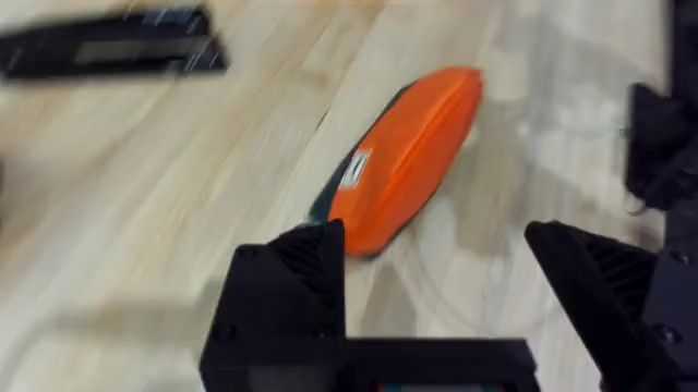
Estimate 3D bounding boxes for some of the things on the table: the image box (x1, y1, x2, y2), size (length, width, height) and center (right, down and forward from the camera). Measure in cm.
orange pouch: [311, 68, 482, 256], [19.8, 7.9, 9.6], [4.7, -3.2, 36.3] cm

